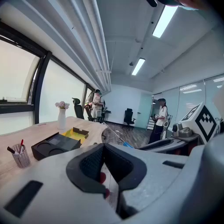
From where the camera sits, does the spot at pixel (73, 141) lie nearer than the spot at pixel (109, 133)? Answer yes or no. yes
What depth would a depth sensor at the camera report for the spot at pixel (93, 51)? Answer in a sentence. It's 0.92 m away.
What is the distance between the spot at pixel (73, 97) and the spot at pixel (93, 51), measured point to point? Tell me briefly. roughly 1.30 m
What depth would a depth sensor at the camera report for the spot at pixel (142, 121)? Tell me briefly. About 4.11 m.
